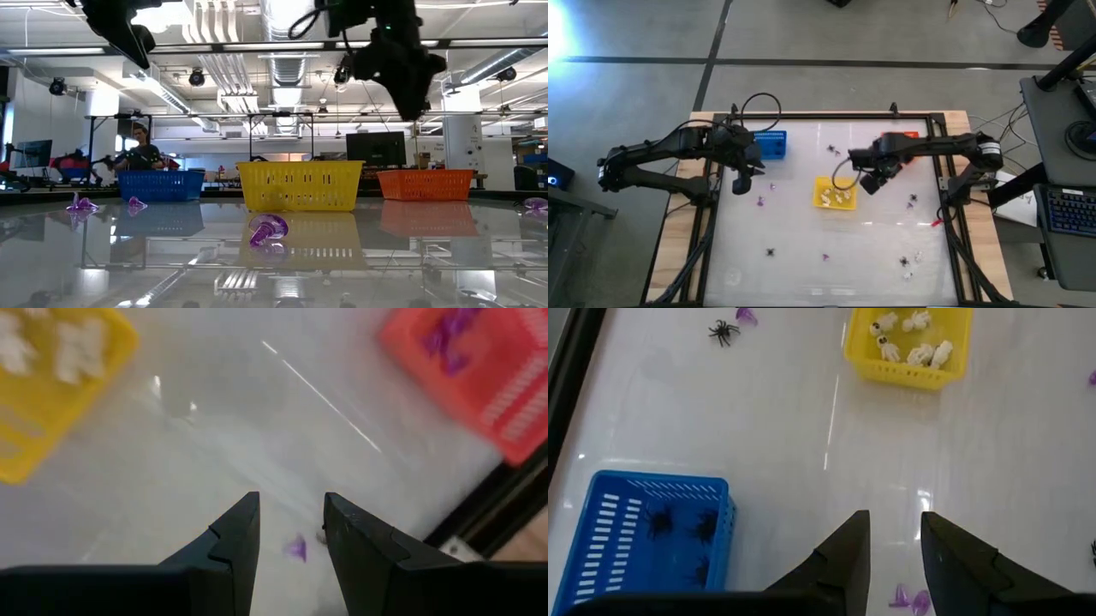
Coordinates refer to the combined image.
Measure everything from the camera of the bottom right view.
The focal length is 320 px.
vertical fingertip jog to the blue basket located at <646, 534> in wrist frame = 10.6 centimeters down.
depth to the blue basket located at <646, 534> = 30.1 centimeters.
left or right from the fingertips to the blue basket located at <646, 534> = Left.
